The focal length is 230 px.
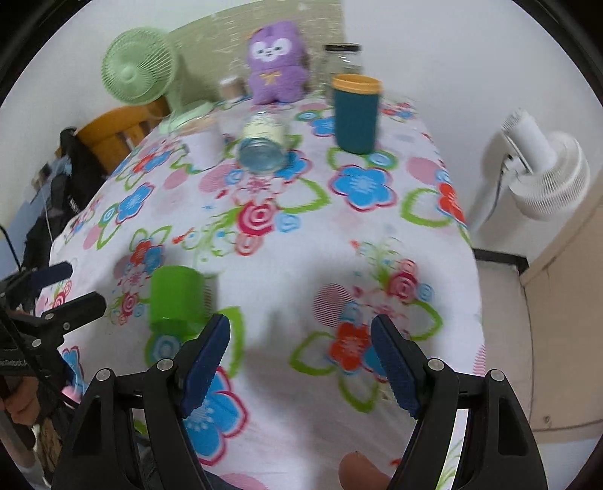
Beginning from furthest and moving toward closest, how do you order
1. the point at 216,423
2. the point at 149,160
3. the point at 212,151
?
the point at 149,160 → the point at 212,151 → the point at 216,423

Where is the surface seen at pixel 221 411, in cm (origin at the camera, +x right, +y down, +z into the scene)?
(-6.3, 12.2, 14.7)

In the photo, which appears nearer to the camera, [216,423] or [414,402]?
[414,402]

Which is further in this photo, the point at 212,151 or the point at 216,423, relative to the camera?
the point at 212,151

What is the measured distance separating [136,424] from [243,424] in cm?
11.9

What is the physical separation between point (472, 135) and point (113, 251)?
87.7 centimetres

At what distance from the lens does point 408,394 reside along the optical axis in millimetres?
67

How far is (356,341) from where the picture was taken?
16.8 centimetres

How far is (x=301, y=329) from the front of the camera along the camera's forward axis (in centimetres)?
18.0

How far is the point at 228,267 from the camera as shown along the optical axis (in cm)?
22.0

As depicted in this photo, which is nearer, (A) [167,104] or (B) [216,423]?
(B) [216,423]

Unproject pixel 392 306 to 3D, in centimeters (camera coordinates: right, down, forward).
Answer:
(7.7, 4.1, 18.0)

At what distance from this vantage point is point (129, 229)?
27.9 cm

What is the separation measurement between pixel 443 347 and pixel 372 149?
266 mm

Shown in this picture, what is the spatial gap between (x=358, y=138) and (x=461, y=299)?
0.768ft

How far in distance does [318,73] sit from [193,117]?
335 millimetres

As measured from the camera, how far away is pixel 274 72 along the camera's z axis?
38.3 cm

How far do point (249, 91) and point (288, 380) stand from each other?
26.64 inches

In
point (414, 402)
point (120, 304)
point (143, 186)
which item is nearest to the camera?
point (414, 402)

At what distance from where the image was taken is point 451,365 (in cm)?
14.4

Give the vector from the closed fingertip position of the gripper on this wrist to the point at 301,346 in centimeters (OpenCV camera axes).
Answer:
(0.0, 3.3, 4.3)

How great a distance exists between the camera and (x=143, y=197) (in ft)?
1.042

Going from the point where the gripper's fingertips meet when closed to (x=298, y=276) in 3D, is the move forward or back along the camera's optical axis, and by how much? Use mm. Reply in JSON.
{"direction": "forward", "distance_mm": 76}

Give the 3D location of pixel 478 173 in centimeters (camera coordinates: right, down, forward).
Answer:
(58.6, -27.5, 56.0)

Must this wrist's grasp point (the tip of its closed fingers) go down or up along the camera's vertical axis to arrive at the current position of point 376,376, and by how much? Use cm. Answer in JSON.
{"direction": "down", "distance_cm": 5.3}

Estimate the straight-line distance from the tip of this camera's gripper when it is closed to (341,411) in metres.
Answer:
0.083

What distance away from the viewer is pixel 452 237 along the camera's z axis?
0.681 feet
